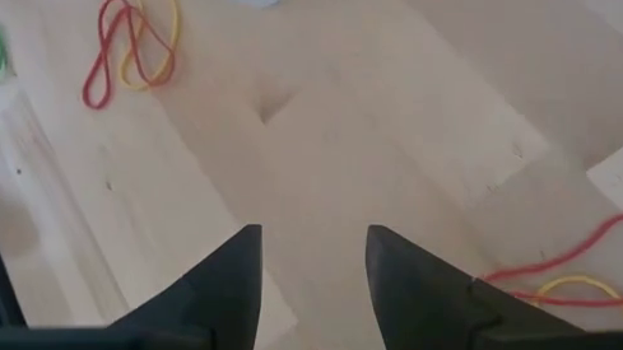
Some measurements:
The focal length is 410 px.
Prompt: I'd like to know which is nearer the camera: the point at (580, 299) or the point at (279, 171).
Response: the point at (580, 299)

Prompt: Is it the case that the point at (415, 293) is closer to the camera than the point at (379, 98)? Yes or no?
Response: yes

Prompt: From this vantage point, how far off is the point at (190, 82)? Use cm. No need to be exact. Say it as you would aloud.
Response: twenty-five centimetres

